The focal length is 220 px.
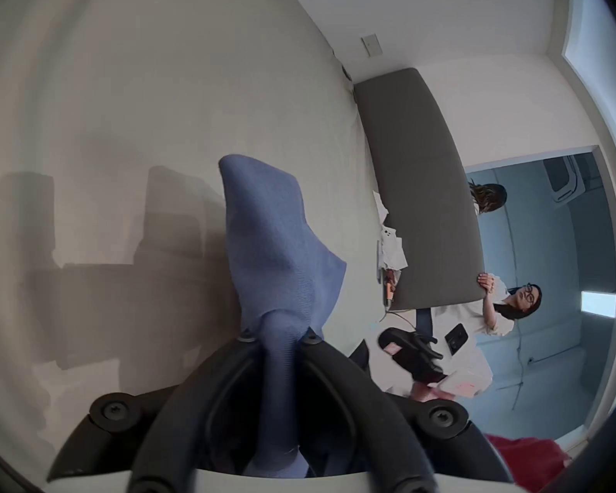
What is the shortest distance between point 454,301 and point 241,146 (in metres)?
1.136

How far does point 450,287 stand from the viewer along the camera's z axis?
943 mm

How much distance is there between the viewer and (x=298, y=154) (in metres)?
0.349

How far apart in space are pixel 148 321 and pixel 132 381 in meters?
0.046

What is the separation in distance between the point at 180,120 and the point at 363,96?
58.70 inches

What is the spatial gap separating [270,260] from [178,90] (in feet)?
0.590

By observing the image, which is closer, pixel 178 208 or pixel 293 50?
pixel 178 208

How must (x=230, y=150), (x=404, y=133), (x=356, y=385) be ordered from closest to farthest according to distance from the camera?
(x=356, y=385), (x=230, y=150), (x=404, y=133)

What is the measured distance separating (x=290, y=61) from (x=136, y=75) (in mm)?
417

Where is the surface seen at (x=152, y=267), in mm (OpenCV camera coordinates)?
(-106, 17, 126)

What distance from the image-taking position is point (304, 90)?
0.432 metres

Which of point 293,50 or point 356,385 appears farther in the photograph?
point 293,50

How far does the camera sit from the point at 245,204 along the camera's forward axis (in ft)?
0.409

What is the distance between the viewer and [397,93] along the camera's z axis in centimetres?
112.3

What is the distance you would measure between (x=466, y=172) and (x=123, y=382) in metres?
1.499

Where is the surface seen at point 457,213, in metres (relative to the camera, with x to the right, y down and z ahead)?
(0.759, -0.148, 0.952)

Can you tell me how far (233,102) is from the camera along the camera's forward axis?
213 mm

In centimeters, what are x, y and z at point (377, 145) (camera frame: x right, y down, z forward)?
(42.5, -58.2, 117.5)

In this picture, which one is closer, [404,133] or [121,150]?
[121,150]

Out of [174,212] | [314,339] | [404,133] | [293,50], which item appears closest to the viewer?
[314,339]

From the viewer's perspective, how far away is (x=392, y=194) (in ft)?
3.677

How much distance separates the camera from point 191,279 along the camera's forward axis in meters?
0.154

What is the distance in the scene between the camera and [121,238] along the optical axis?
10.7 cm
